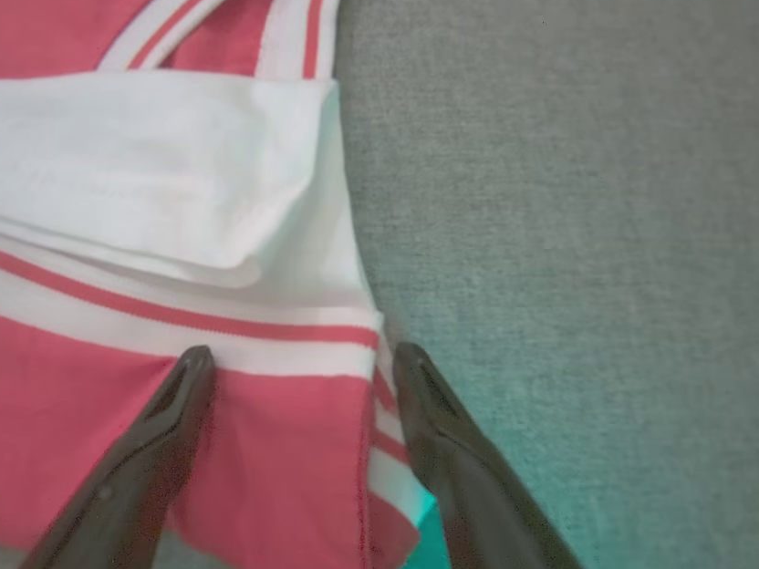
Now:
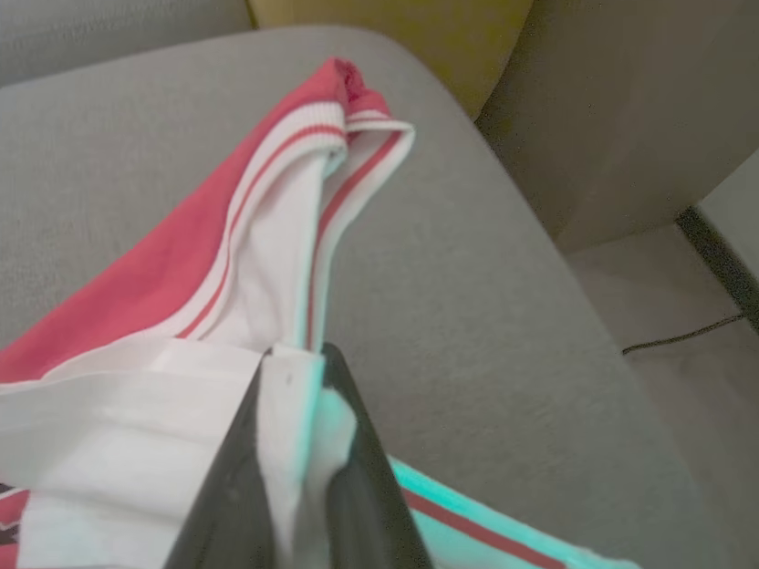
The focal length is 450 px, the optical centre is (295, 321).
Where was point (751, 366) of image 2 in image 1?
out of view
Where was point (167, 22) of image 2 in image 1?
out of view
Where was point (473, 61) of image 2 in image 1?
out of view
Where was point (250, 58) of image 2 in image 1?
out of view
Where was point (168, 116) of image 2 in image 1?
out of view
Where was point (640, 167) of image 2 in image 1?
out of view
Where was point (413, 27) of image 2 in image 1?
out of view
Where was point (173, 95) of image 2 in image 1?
out of view
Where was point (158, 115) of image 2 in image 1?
out of view
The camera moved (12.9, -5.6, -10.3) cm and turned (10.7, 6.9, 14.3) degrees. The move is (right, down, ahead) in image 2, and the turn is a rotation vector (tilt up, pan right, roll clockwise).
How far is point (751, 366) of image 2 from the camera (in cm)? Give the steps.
In image 1: out of view, so can't triangulate
Depth by eye ≈ 62.0 cm
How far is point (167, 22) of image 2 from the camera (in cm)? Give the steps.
In image 1: out of view, so can't triangulate
Depth by eye ≈ 45.2 cm
